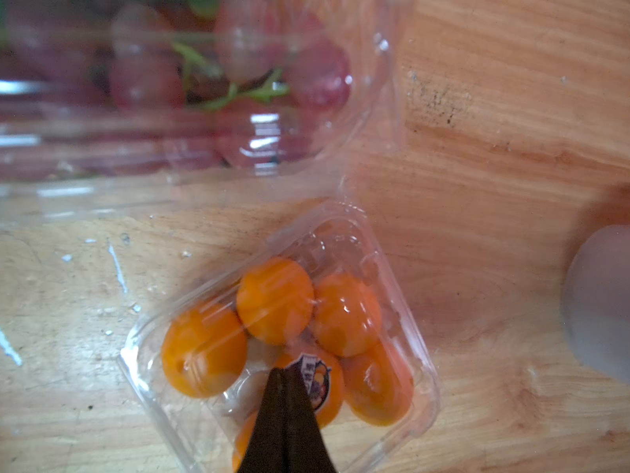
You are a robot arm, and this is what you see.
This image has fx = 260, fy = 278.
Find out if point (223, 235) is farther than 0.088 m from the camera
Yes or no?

yes

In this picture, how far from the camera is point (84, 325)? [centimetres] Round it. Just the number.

11

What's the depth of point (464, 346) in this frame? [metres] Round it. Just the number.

0.17

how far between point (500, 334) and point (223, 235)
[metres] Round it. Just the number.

0.18

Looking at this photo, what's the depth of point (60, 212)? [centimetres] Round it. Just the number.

10

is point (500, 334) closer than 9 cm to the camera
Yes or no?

no

